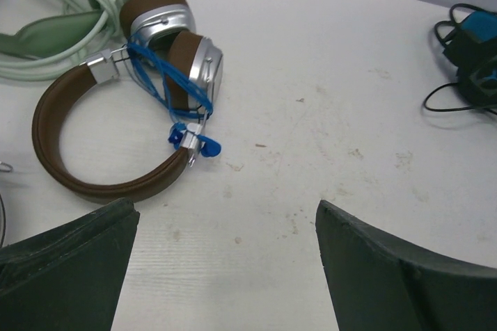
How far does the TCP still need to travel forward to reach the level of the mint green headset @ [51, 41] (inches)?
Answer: 7.9
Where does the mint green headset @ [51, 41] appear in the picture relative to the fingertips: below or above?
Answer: above
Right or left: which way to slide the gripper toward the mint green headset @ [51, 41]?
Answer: left
